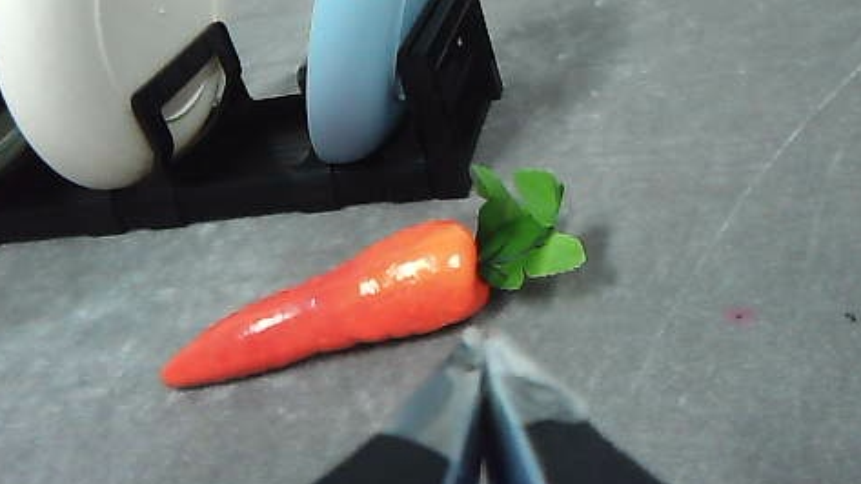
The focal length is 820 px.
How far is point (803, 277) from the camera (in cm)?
30.9
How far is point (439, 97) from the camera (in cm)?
39.8
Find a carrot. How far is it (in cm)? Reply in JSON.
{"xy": [335, 304], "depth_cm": 32.1}
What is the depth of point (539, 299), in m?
0.335
